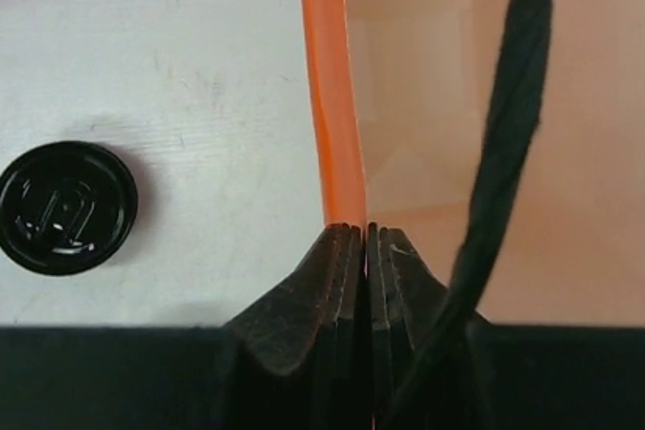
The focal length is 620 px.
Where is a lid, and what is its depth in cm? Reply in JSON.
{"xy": [64, 199], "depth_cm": 42.5}
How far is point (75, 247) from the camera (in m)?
0.421
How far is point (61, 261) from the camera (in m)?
0.415
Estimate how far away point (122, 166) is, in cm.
43.3
